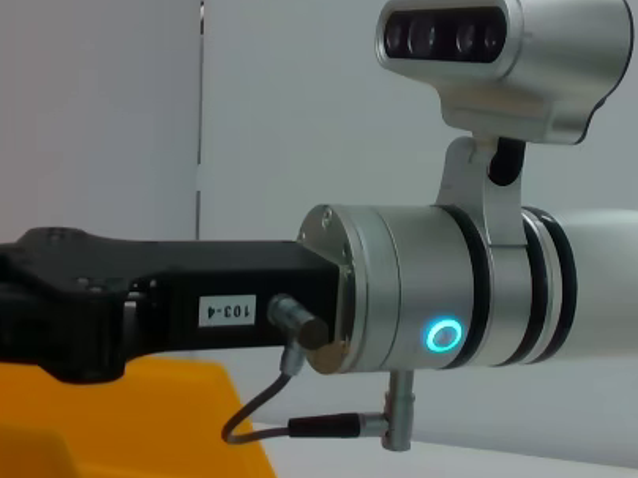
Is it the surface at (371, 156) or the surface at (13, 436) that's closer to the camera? surface at (13, 436)
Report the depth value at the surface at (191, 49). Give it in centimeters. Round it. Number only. 83
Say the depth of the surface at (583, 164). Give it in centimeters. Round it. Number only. 75
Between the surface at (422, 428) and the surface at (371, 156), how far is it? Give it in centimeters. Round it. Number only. 23
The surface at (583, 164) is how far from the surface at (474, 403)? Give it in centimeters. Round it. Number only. 21
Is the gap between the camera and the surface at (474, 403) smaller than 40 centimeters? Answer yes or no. no
